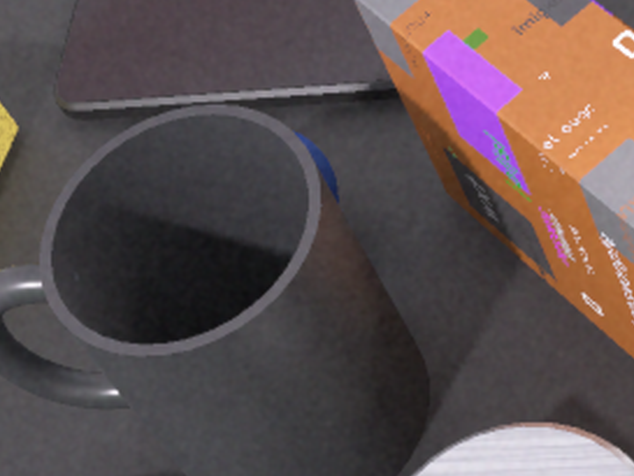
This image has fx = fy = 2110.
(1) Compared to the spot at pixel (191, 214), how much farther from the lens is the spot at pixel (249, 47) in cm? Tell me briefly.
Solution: Roughly 9.2 cm farther from the camera.
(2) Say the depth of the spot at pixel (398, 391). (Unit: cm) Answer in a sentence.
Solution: I'd estimate 53.9 cm.
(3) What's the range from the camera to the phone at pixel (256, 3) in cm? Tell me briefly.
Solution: 65.0 cm from the camera.
